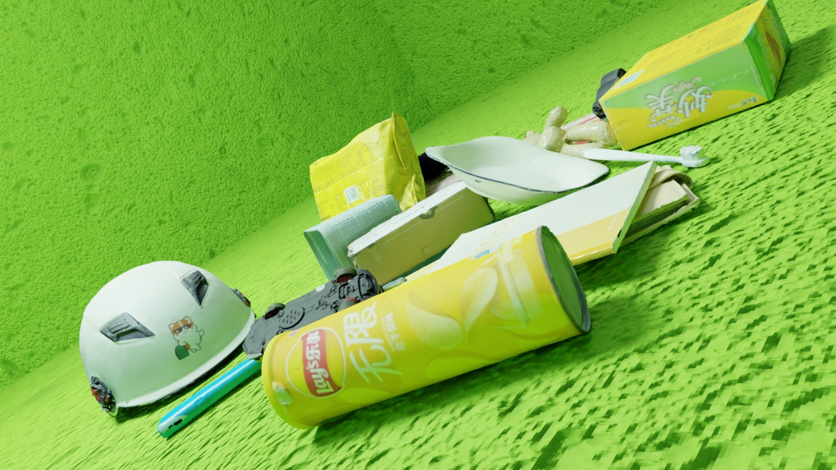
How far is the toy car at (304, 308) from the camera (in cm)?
61.5
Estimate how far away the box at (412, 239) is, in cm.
69.3
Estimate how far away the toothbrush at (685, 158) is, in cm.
58.8
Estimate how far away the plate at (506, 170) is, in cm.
64.4
